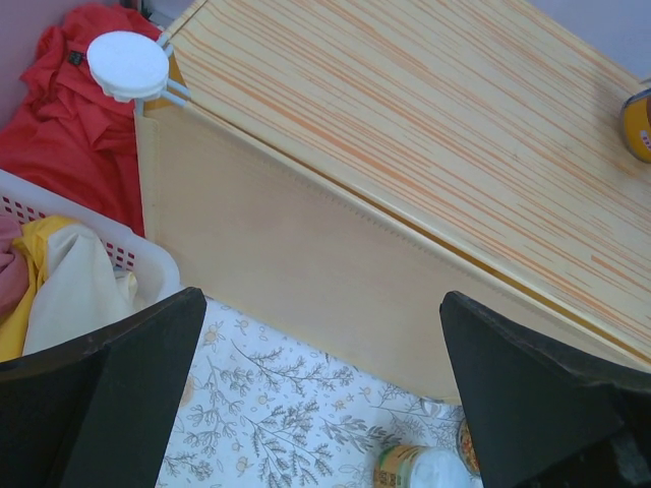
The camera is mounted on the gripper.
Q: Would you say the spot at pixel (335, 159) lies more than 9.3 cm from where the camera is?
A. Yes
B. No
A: A
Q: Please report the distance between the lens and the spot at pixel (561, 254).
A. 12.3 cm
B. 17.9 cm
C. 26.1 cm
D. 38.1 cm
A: C
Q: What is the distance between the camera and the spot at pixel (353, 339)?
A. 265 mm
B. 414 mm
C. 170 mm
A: B
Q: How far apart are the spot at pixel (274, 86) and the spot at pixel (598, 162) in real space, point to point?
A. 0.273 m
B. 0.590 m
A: A
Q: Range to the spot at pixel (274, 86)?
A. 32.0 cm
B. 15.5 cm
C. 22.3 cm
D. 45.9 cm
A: C
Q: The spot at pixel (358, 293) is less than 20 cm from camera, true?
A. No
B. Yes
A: A
